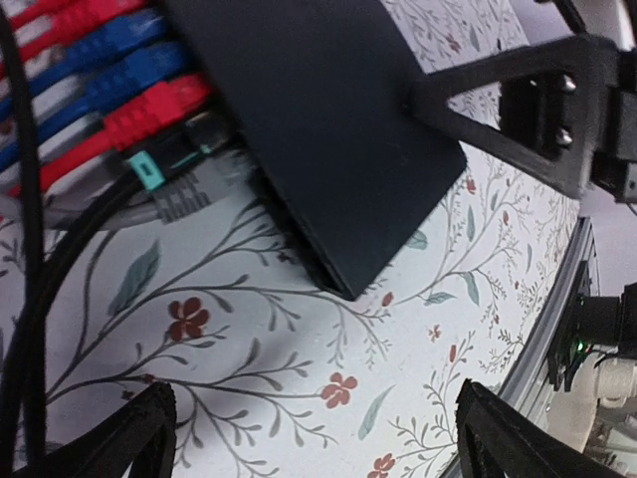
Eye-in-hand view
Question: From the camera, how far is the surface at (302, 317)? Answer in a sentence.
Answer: As far as I can tell, the surface at (302, 317) is 13.1 centimeters from the camera.

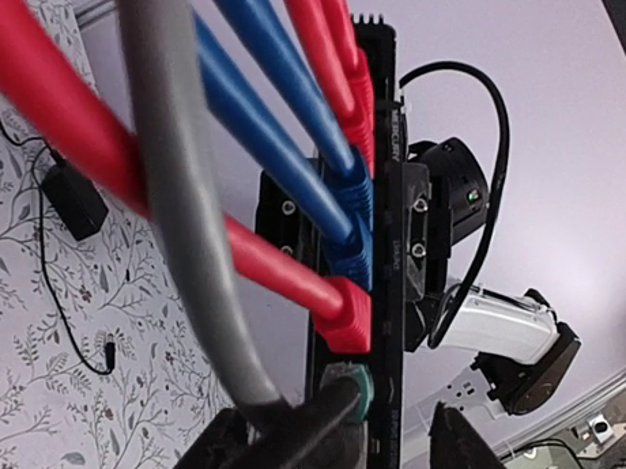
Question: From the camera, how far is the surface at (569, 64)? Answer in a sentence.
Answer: As far as I can tell, the surface at (569, 64) is 72.9 centimeters from the camera.

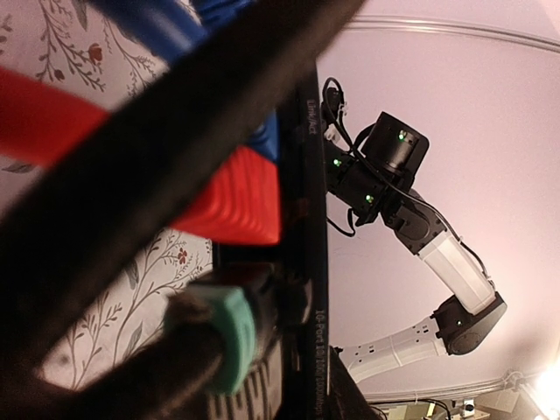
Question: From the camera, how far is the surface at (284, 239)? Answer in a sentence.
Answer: As far as I can tell, the surface at (284, 239) is 7.5 centimeters from the camera.

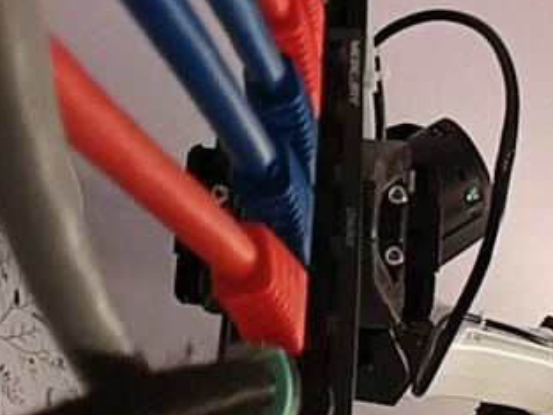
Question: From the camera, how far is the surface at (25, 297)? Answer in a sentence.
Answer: As far as I can tell, the surface at (25, 297) is 52.2 centimeters from the camera.

